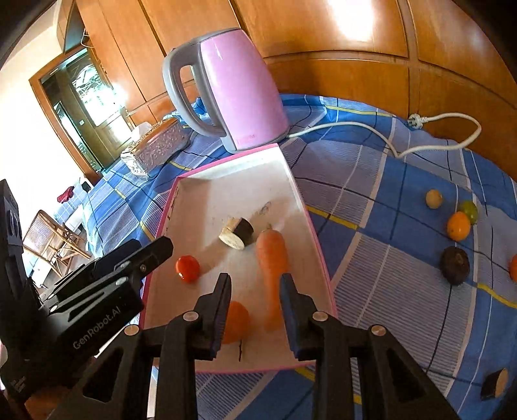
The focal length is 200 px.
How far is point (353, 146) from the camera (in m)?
0.274
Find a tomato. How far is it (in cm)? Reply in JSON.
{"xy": [187, 266], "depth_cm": 20.8}
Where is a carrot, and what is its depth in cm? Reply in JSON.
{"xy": [271, 253], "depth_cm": 17.9}
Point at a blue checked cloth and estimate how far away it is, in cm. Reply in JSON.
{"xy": [383, 242], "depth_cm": 18.1}
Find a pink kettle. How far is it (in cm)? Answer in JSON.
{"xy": [237, 89], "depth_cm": 26.5}
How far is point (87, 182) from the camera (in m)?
1.548
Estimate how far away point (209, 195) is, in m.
0.307
